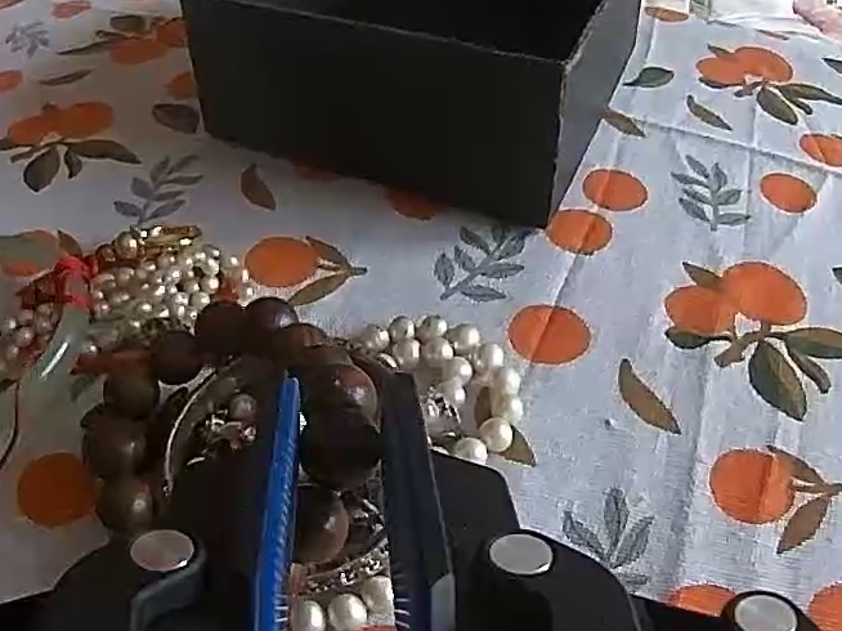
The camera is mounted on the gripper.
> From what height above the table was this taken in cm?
15.8
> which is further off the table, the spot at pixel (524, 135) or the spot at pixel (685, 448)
spot at pixel (524, 135)
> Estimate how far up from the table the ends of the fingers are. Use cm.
4.7
